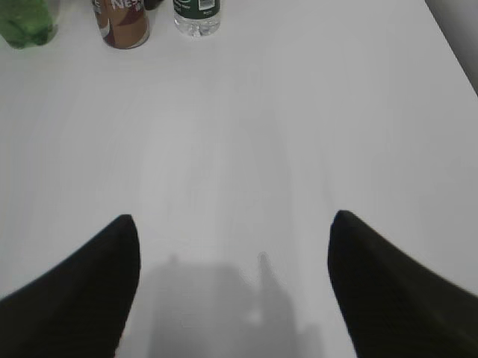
The TCP must translate sideways to align with the bottle seen at (x=196, y=16), by 0.038 m left.
To line the gripper up with the bottle seen at (x=196, y=16) in its own frame, it must move 0.055 m up.
Along the gripper's pointing direction, the bottle seen at (x=196, y=16) lies ahead of the fingertips by 0.337 m.
